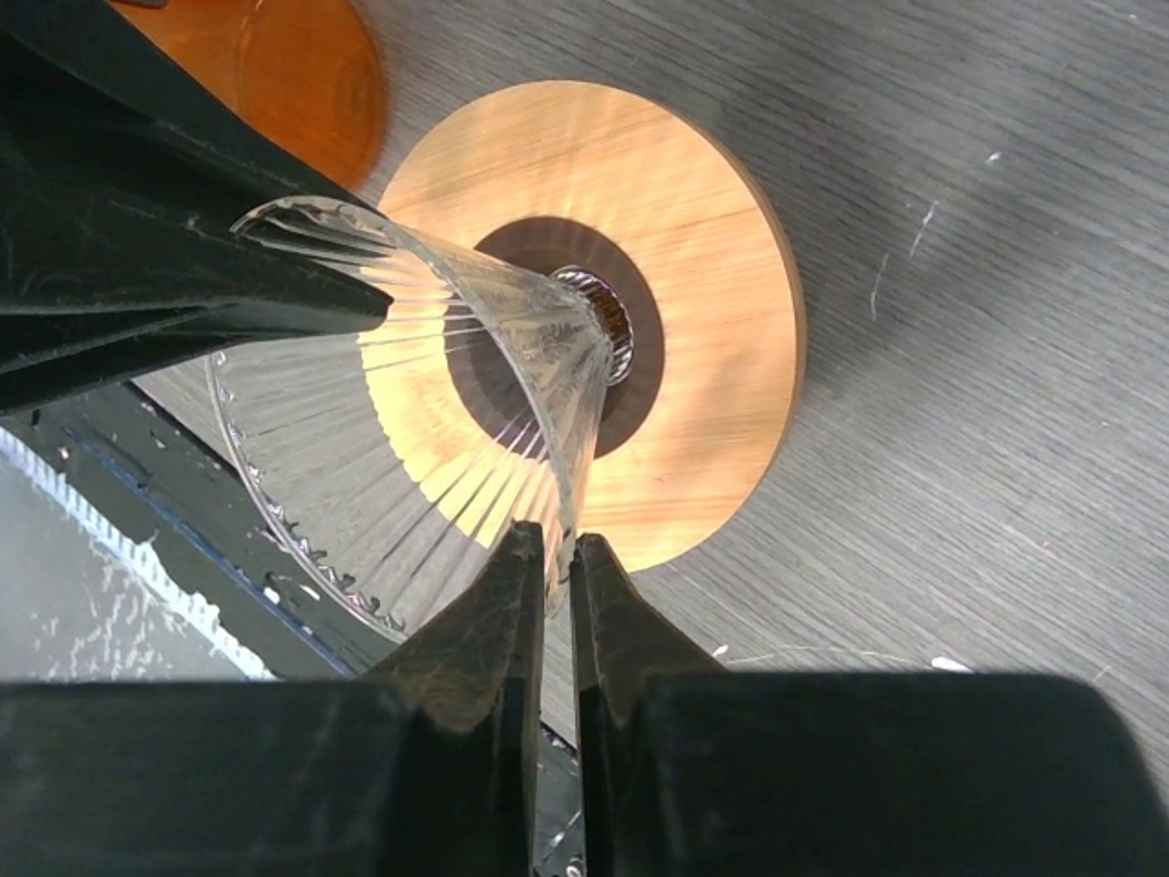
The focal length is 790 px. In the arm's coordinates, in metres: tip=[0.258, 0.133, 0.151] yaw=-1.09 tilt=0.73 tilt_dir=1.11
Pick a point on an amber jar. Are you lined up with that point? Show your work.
Amber jar: pixel (280, 55)
Going straight down, the gripper lands at: (649, 475)
Offset right in the image: about -0.163 m
Offset up in the image: about 0.111 m
Image right, in the arm's axes = (cos(yaw), sin(yaw)) = (cos(-1.09), sin(-1.09)) = (0.462, -0.887)
Image up, in the arm's axes = (-sin(yaw), cos(yaw)) = (0.887, 0.462)
Move = offset right * image right + offset up * image up = -0.163 * (0.462, -0.887) + 0.111 * (0.887, 0.462) = (0.023, 0.196) m
Target = tip + move = (0.258, 0.133) + (0.023, 0.196) = (0.281, 0.329) m
Distance to move = sqrt(0.023^2 + 0.196^2) = 0.197 m
Lined up (within 0.02 m)? 0.197 >= 0.02, so no
